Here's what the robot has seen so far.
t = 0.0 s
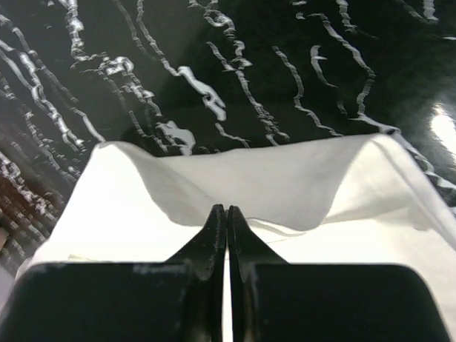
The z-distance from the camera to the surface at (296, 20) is 0.172 meters.
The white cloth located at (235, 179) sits 0.250 meters from the camera.
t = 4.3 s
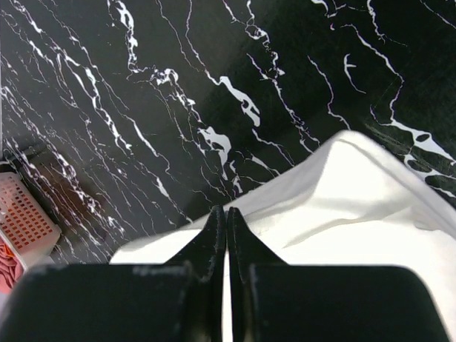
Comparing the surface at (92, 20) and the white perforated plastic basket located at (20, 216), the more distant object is the white perforated plastic basket located at (20, 216).
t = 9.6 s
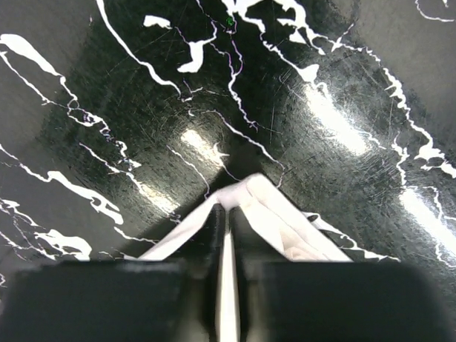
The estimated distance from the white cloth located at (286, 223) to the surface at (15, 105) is 0.157 meters.
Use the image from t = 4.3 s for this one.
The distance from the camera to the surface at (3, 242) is 0.615 meters.
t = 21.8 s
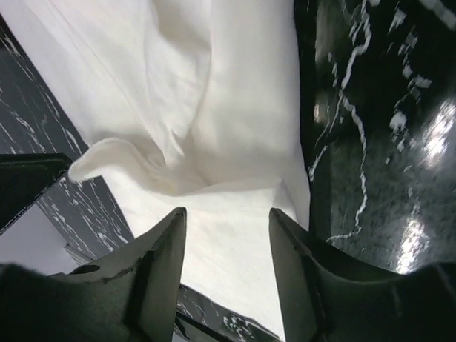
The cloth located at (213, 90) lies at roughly 0.156 meters from the camera.
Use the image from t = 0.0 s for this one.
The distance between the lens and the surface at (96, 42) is 0.250 meters.
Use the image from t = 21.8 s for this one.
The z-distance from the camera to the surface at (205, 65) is 0.148 meters.
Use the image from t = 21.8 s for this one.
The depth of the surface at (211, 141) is 0.179 meters.
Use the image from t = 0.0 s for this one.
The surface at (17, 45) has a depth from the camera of 0.300 meters.
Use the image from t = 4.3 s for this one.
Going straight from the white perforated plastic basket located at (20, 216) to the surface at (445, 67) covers 0.771 meters.
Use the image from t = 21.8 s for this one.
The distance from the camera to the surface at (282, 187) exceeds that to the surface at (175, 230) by 0.054 meters.
